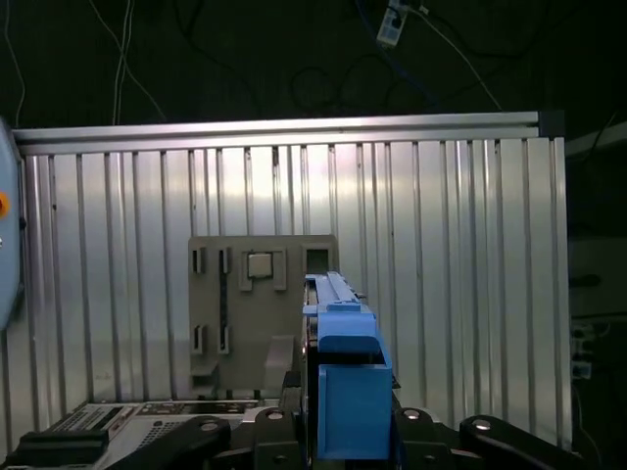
the slatted aluminium table at (441, 255) observed depth: 559 millimetres
the point at (279, 37) depth (from camera): 1368 millimetres
nearest pick (the point at (139, 25), the point at (593, 242)): the point at (593, 242)
the point at (422, 245) vs the point at (380, 381) closest: the point at (380, 381)
the point at (575, 331) vs the point at (97, 224) farther: the point at (575, 331)
